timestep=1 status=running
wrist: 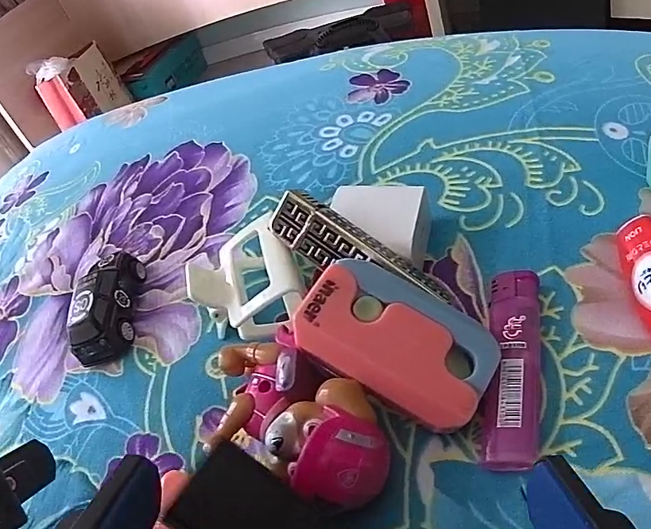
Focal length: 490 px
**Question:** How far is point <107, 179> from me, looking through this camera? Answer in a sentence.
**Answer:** From where the picture was taken, point <107, 179> is about 373 millimeters away.

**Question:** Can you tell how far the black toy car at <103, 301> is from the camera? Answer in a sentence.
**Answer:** The black toy car at <103, 301> appears at a camera distance of 235 millimeters.

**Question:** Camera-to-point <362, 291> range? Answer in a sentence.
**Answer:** Point <362, 291> is at a depth of 170 millimeters.

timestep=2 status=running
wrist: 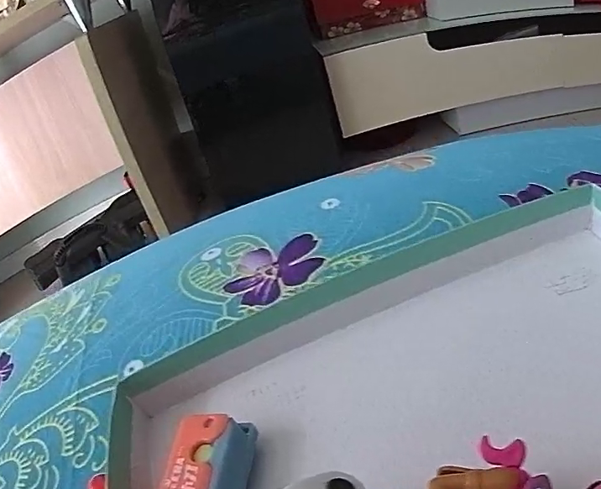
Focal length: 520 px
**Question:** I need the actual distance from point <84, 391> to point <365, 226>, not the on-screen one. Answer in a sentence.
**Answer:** The segment joining point <84, 391> and point <365, 226> has a length of 213 millimeters.

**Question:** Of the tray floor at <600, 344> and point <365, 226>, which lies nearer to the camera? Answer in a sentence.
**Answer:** Of the tray floor at <600, 344> and point <365, 226>, nearest the camera position is the tray floor at <600, 344>.

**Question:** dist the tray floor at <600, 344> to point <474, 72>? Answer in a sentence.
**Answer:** Between the tray floor at <600, 344> and point <474, 72>, the distance is 1203 millimeters.

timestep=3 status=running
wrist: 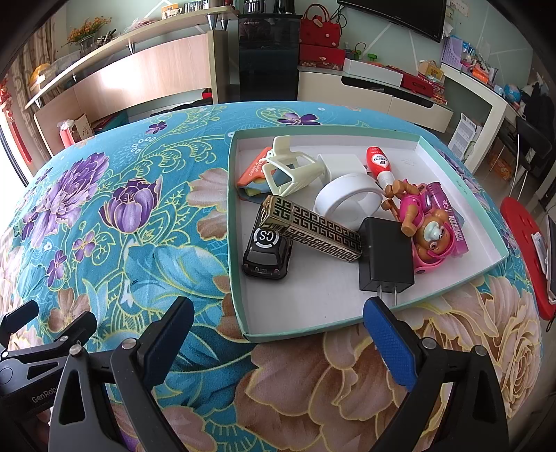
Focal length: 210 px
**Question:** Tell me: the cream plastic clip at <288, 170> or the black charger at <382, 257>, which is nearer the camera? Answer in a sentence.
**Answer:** Looking at the cream plastic clip at <288, 170> and the black charger at <382, 257>, the camera sits closer to the black charger.

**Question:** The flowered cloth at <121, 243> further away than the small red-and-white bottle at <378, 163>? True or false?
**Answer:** False

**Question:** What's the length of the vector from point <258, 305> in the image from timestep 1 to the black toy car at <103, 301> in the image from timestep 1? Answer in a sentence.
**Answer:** The segment joining point <258, 305> in the image from timestep 1 and the black toy car at <103, 301> in the image from timestep 1 has a length of 98 millimeters.

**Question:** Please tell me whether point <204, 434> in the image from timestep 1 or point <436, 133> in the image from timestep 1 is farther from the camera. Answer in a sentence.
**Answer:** Ranking point <204, 434> in the image from timestep 1 and point <436, 133> in the image from timestep 1 by depth, the farther comes out as point <436, 133> in the image from timestep 1.

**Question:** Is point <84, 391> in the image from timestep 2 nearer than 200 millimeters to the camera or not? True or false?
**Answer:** False

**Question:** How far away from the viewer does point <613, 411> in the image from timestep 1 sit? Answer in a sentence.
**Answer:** From where the picture was taken, point <613, 411> in the image from timestep 1 is about 143 millimeters away.

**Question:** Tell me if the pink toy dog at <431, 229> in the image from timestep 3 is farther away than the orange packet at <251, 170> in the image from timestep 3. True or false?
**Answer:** False

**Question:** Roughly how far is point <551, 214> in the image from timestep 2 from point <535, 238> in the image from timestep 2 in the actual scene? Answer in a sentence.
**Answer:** The distance from point <551, 214> in the image from timestep 2 to point <535, 238> in the image from timestep 2 is 17 millimeters.

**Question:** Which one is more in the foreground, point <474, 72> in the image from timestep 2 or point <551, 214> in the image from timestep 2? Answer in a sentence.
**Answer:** Weighing point <474, 72> in the image from timestep 2 against point <551, 214> in the image from timestep 2 for camera distance, the nearer is point <551, 214> in the image from timestep 2.

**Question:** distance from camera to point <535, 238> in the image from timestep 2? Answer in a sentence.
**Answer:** Point <535, 238> in the image from timestep 2 has a depth from the camera of 270 millimeters.

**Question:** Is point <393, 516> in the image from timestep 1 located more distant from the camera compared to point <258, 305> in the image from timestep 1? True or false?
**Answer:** False

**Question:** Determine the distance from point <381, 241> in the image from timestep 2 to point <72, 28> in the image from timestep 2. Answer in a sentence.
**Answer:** Point <72, 28> in the image from timestep 2 lies at a distance from point <381, 241> in the image from timestep 2 of about 1469 millimeters.

